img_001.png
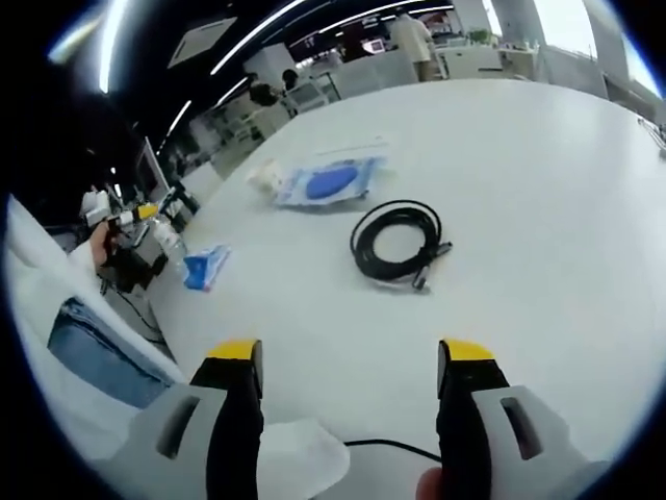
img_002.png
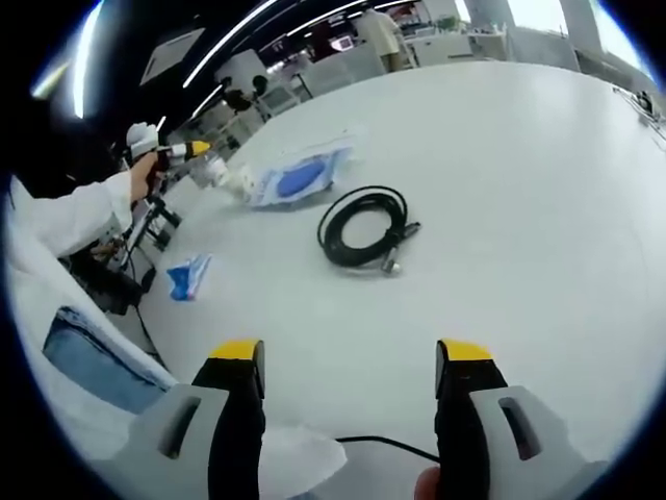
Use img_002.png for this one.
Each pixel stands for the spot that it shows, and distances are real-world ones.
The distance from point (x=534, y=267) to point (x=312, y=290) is 23 centimetres.
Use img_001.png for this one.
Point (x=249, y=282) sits 32 centimetres from the camera.
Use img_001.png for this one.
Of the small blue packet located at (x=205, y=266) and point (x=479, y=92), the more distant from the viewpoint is point (x=479, y=92).
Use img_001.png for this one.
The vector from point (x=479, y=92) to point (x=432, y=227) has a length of 60 centimetres.
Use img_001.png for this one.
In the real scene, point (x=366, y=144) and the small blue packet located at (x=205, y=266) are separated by 43 centimetres, point to point.
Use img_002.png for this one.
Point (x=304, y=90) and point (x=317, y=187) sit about 354 centimetres from each other.
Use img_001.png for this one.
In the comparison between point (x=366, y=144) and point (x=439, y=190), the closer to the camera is point (x=439, y=190).
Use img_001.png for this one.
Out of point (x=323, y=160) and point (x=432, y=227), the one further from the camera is point (x=323, y=160).
